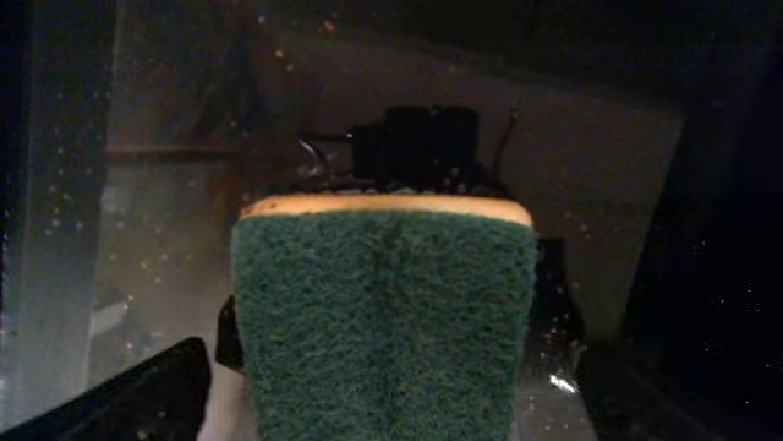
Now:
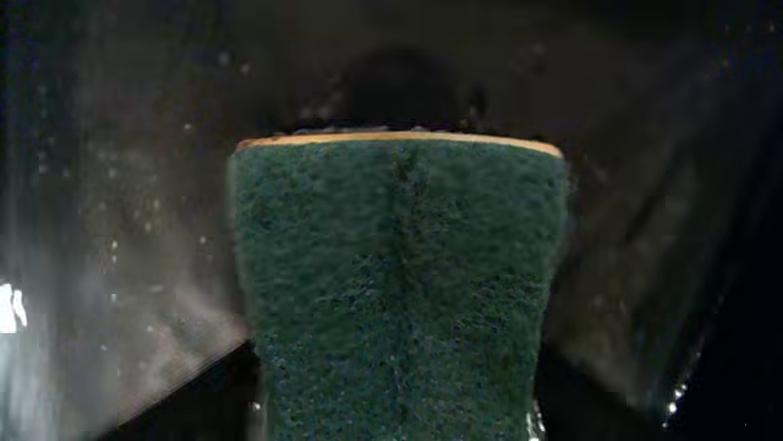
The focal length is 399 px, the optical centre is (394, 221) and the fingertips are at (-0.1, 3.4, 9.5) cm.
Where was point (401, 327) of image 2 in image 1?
[387, 380]
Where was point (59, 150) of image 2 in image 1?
[72, 205]
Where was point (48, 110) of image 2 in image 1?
[64, 169]
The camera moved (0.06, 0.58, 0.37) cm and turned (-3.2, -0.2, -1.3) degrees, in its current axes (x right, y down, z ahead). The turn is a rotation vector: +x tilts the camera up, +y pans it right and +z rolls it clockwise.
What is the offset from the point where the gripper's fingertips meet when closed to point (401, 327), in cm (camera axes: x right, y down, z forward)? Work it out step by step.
In image 1: (387, 380)
Lens distortion: small
With the camera's turn undone = (387, 380) rotated by (3.2, 0.2, 1.3) degrees = (385, 355)
Shift in y = 355 − 327 = 28 px
Pixels from centre = 355 − 221 = 134 px
Depth = (focal length × move down − pixels from centre × move ahead) / shift = (399 × 0.58 − 134 × 0.37) / 28 = (231.42 − 49.58) / 28 = 181.84 / 28 = 6.5 cm
Right of the camera = (x − centre x) × depth / focal length = (401 − 394) × 6.5 / 399 = 0.1 cm
Down from the camera = (y − centre y) × depth / focal length = (327 − 221) × 6.5 / 399 = 1.7 cm
From the fingertips = (right, down, depth) − fingertips = (0.1, 1.7, 6.5) − (-0.1, 3.4, 9.5) = (0.2, -1.7, -3.0) cm
If I closed now, would that point be between the fingertips? no
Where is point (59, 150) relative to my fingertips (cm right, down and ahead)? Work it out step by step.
In image 1: (72, 205)
Lens distortion: small
With the camera's turn undone = (72, 205) rotated by (3.2, 0.2, 1.3) degrees = (74, 175)
Shift in y = 175 − 150 = 25 px
Pixels from centre = 175 − 221 = -46 px
Depth = (focal length × move down − pixels from centre × move ahead) / shift = (399 × 0.58 − (-46) × 0.37) / 25 = (231.42 − (-17.02)) / 25 = 248.44 / 25 = 9.9 cm
Right of the camera ≈ -8.5 cm
Down from the camera ≈ -1.8 cm
From the fingertips = (right, down, depth) − fingertips = (-8.5, -1.8, 9.9) − (-0.1, 3.4, 9.5) = (-8.4, -5.2, 0.4) cm
If I closed now, would that point be between the fingertips? no
